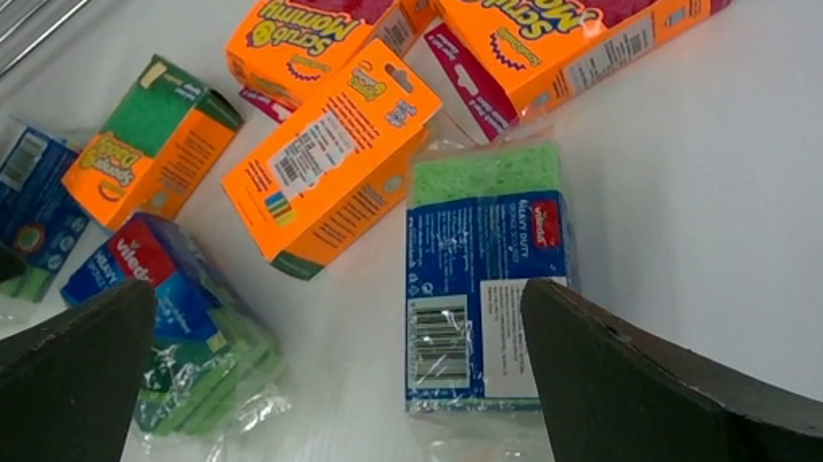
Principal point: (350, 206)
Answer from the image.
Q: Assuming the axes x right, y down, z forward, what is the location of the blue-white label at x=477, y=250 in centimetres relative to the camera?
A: (5.7, 2.0, 28.4)
